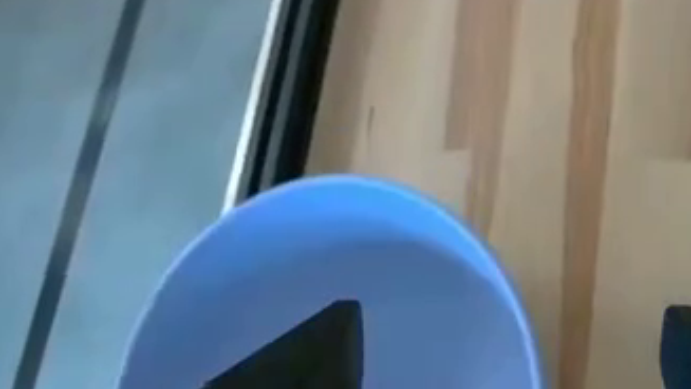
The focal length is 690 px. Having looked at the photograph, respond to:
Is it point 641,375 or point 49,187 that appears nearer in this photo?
point 641,375

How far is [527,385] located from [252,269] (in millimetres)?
103

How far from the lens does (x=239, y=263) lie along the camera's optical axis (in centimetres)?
24.2

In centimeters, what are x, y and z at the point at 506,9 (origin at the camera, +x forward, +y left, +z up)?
(28.7, -6.9, 7.8)

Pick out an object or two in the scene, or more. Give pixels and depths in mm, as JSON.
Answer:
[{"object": "bowl", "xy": [415, 332], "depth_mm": 246}]

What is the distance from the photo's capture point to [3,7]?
224.1 centimetres

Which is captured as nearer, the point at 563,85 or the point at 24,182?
the point at 563,85

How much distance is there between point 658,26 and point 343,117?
14.0 centimetres

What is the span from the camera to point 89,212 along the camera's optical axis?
1762 millimetres

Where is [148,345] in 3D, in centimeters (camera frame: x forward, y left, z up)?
(23.3, 6.2, -4.9)

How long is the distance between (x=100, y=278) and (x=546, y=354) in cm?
157.8

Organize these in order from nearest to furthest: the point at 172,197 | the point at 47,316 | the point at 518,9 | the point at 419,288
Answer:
the point at 419,288, the point at 518,9, the point at 172,197, the point at 47,316

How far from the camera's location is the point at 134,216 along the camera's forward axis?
1678 millimetres

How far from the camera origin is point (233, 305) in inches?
9.92

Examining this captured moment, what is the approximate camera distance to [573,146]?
0.827 feet

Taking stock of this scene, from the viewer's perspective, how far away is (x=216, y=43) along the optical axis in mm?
1715

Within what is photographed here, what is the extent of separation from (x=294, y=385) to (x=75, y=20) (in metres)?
2.145

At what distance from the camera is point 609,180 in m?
0.241
